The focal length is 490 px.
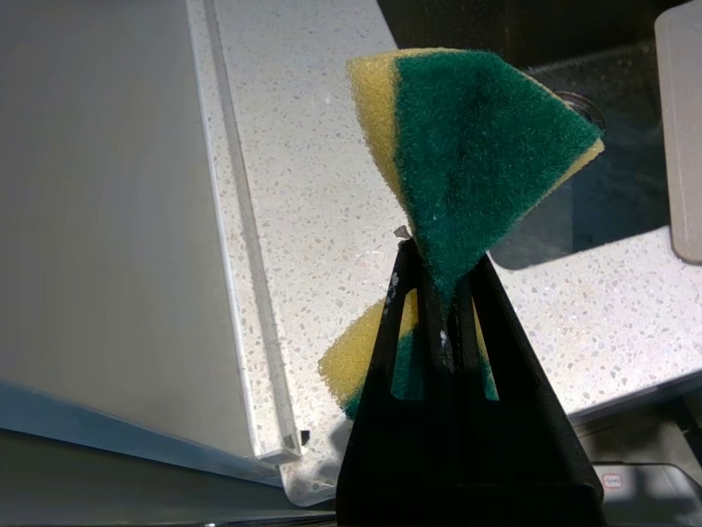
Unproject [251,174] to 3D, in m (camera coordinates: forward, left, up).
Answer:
(0.398, 0.079, 0.071)

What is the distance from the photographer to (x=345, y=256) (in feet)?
1.18

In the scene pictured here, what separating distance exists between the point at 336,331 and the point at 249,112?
21.4 centimetres

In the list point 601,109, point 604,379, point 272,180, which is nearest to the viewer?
point 604,379

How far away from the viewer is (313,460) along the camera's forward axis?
0.30 m

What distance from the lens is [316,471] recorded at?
0.30m

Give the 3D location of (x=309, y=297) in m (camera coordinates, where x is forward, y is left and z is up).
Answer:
(0.349, 0.029, -0.025)

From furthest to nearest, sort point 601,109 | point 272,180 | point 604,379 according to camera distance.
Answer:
point 601,109 > point 272,180 > point 604,379

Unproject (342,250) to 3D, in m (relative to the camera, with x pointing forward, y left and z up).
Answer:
(0.362, 0.005, 0.009)

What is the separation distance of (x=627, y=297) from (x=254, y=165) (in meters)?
0.30

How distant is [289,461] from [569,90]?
65.3 centimetres

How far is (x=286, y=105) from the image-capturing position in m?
0.43

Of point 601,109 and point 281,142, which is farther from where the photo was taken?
point 601,109

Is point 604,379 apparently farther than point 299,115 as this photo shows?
No

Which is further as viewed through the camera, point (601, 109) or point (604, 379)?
point (601, 109)

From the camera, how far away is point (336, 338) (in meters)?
0.33

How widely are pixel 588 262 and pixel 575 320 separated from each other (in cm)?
4.5

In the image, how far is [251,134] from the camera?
0.42 metres

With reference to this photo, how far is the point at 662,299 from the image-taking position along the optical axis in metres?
0.30

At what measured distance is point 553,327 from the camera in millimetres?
306

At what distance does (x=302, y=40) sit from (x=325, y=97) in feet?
0.27

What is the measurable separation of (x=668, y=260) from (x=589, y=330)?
81mm

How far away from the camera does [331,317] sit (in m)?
0.34
